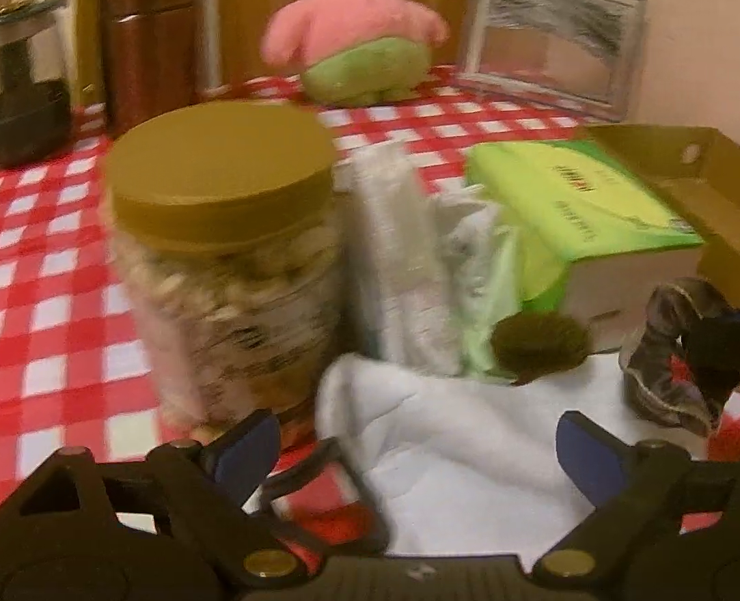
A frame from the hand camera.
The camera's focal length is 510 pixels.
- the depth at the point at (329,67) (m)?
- Close to 0.50 metres.
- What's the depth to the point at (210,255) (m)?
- The point at (210,255) sits about 0.16 metres away.
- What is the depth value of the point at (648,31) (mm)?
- Approximately 528 millimetres.
